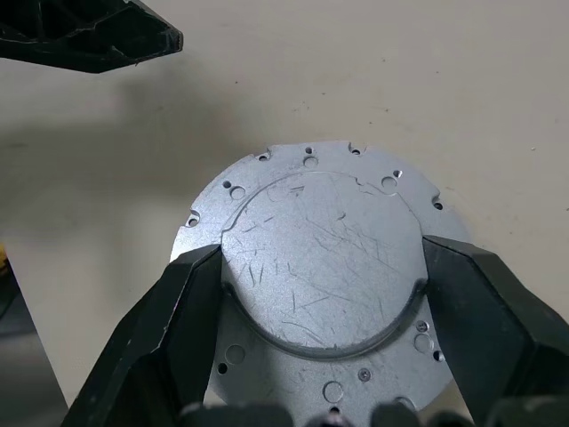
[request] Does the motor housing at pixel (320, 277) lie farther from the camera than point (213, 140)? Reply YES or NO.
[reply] NO.
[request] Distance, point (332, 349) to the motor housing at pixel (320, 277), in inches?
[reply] Just about 0.7 in.
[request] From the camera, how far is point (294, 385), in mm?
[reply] Looks like 84 mm.
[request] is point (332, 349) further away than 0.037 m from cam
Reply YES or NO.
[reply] YES.
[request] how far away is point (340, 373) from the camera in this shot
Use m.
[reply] Close to 0.085 m.
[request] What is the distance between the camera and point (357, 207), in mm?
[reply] About 101 mm from the camera.
